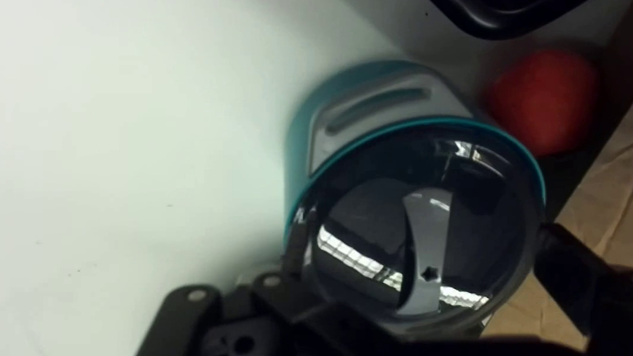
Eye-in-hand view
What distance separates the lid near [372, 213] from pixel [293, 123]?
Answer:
87mm
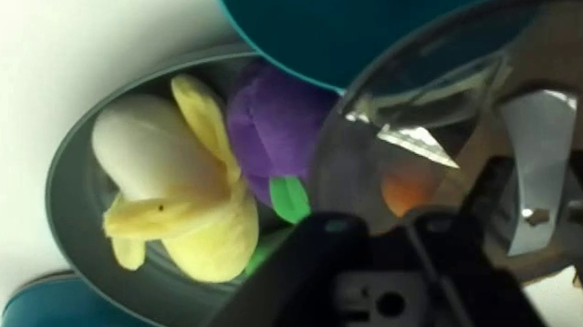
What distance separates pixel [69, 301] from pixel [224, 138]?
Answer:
192mm
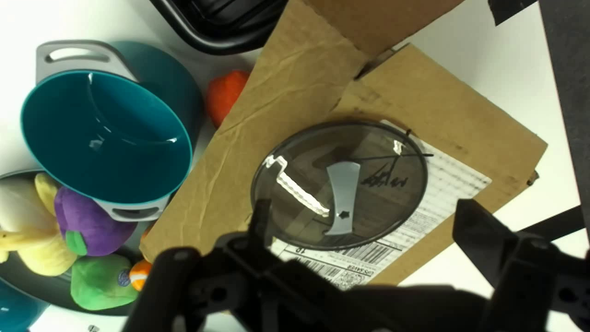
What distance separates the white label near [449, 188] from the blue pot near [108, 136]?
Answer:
292mm
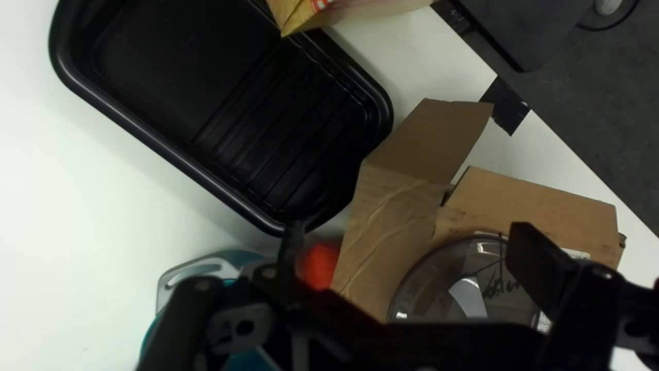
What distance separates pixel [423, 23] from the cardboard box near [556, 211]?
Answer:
192mm
